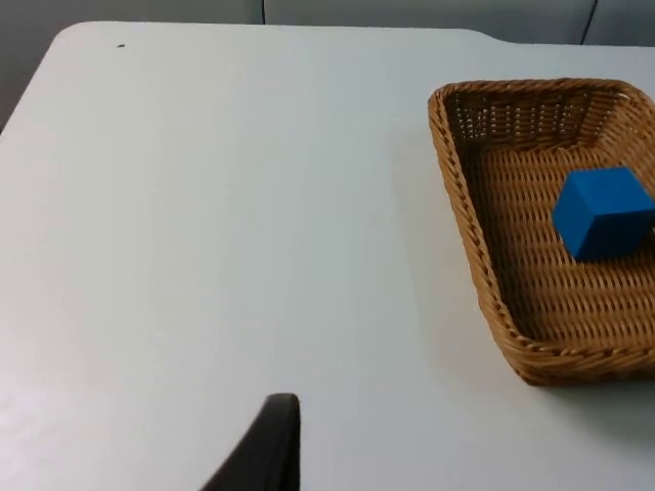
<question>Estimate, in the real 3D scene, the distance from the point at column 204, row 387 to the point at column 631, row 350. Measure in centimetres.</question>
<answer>28 cm</answer>
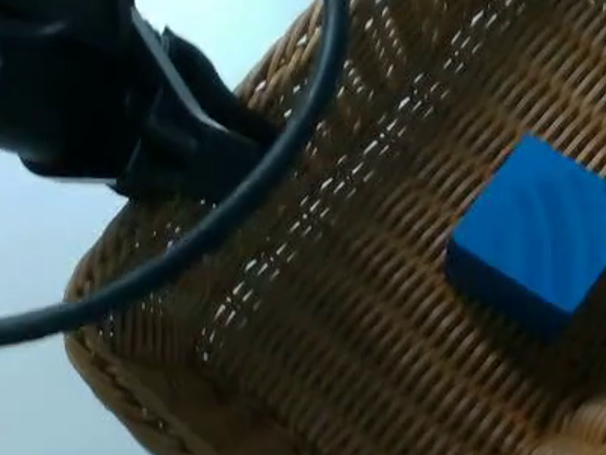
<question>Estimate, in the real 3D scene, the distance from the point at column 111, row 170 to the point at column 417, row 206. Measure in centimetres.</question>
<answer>16 cm</answer>
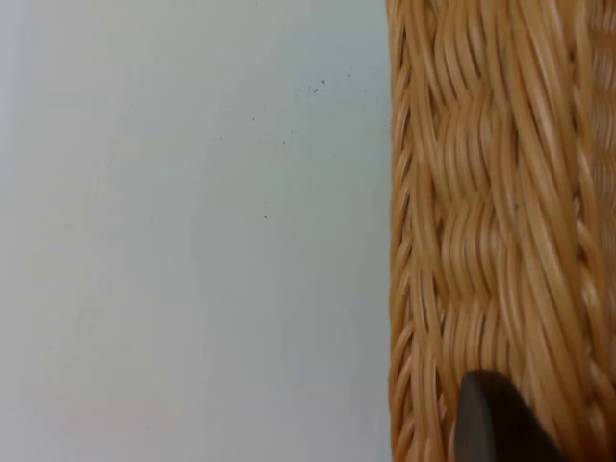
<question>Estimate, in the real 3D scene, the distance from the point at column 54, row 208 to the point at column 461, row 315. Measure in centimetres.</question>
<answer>16 cm</answer>
